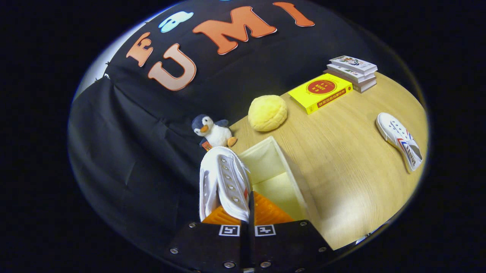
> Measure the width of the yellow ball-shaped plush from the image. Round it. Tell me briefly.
I'd put it at 14 centimetres.
